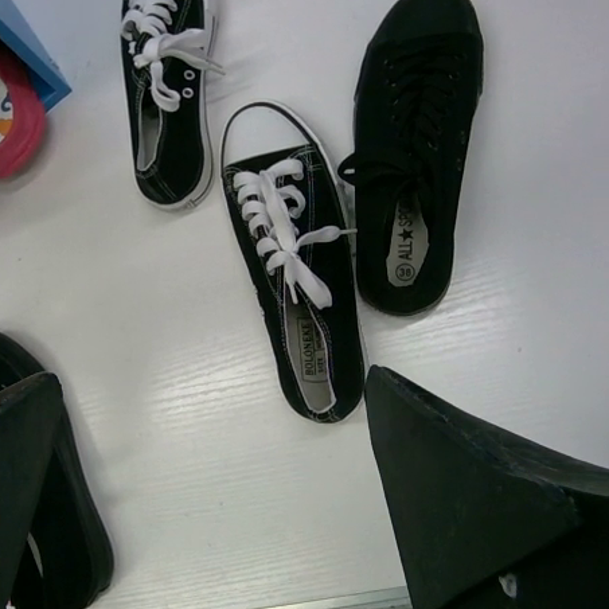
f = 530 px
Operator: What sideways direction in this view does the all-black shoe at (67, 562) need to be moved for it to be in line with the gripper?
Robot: right
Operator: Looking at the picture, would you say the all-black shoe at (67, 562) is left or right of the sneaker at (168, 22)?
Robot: left
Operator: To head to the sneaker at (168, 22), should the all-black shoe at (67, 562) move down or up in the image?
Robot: up
